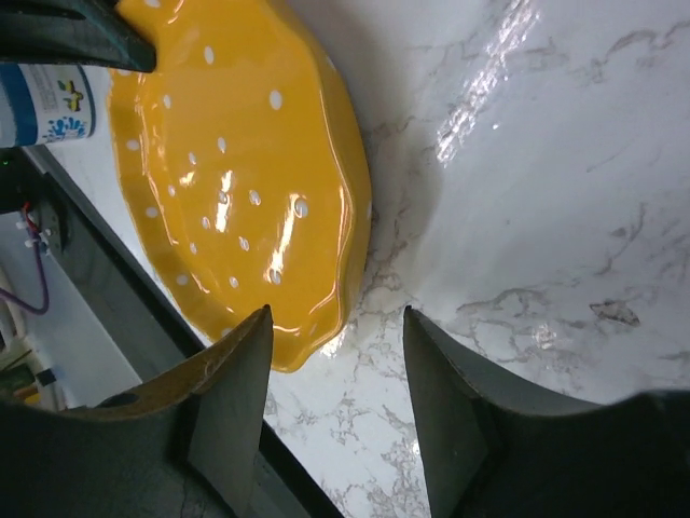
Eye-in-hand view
<question>Tell me if pixel (668, 274) is nearer to the camera than 0.05 meters. Reply YES or NO.</question>
<answer>NO.</answer>
<question>Between pixel (678, 273) and pixel (187, 373), which is at greater depth?</question>
<answer>Pixel (678, 273).</answer>
<question>So which is further, pixel (625, 286) or pixel (353, 246)?</question>
<answer>Pixel (353, 246).</answer>
<question>What depth would a depth sensor at the camera report for pixel (626, 120)?</question>
<answer>0.110 meters.</answer>
<question>At what distance from the camera does pixel (54, 318) appear?</question>
<answer>0.623 meters.</answer>
